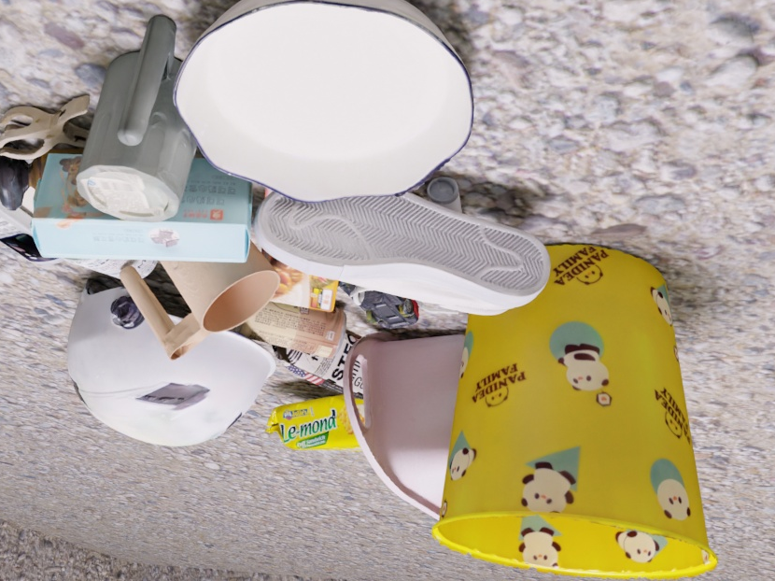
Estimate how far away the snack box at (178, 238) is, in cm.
70.6
